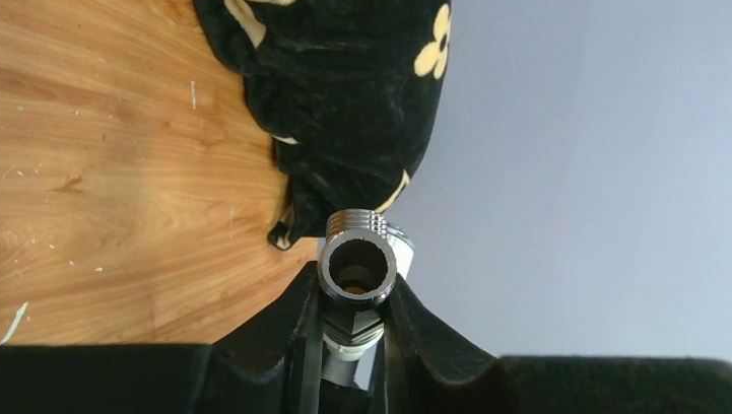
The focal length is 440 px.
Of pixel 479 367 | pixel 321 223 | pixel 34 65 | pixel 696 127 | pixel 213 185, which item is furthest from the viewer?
pixel 696 127

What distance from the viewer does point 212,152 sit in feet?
1.530

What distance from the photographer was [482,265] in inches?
31.49

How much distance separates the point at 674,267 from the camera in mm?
721

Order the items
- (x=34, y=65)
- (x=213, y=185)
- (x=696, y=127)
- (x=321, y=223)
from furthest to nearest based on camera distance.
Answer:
(x=696, y=127) → (x=321, y=223) → (x=213, y=185) → (x=34, y=65)

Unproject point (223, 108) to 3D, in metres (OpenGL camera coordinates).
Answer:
(-0.155, 0.107, -0.477)

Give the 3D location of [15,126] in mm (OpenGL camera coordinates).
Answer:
(-218, 50, -267)

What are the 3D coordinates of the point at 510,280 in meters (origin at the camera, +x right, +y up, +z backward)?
(0.259, -0.133, -0.789)

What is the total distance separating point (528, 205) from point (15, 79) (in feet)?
2.357

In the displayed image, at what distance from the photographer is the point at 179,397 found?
3.5 centimetres

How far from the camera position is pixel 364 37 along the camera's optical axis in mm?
425

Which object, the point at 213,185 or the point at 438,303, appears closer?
the point at 213,185

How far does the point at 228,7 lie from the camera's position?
16.25 inches

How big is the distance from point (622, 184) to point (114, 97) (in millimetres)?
741

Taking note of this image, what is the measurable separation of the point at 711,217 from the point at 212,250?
0.758 metres

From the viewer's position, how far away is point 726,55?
0.692m

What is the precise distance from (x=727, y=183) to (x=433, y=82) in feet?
1.695

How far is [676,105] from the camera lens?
27.99 inches

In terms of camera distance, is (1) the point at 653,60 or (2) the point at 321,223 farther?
(1) the point at 653,60

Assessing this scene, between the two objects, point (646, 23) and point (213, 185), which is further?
point (646, 23)

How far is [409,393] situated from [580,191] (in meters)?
0.764

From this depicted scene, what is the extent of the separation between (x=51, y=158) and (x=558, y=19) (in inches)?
29.99

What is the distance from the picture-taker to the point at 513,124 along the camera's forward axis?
0.776 m
